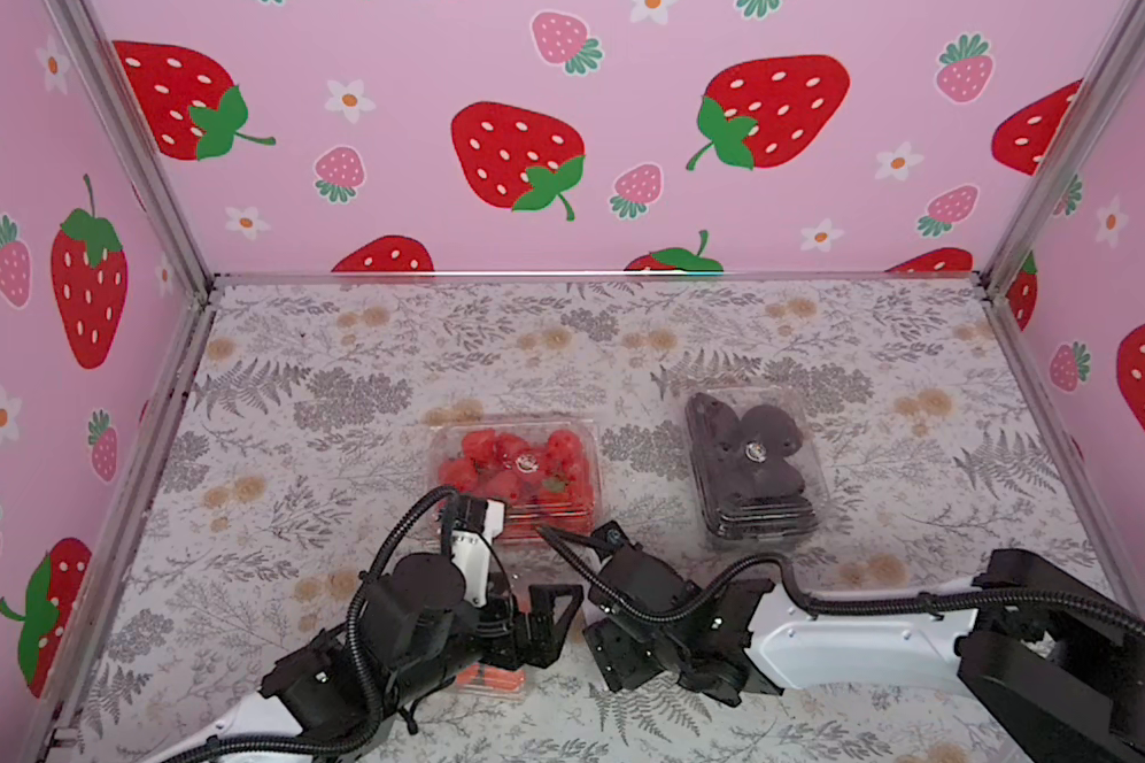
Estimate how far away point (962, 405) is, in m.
1.10
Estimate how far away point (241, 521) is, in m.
0.99
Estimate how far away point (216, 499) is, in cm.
100.7
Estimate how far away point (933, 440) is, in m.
1.06
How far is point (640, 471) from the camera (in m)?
1.03
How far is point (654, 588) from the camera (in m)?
0.69
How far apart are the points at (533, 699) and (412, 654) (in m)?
0.28
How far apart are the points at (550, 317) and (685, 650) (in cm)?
60.4
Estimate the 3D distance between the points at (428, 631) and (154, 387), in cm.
73.8
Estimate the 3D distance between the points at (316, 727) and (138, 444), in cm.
67.5
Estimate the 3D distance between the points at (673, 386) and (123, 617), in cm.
70.6
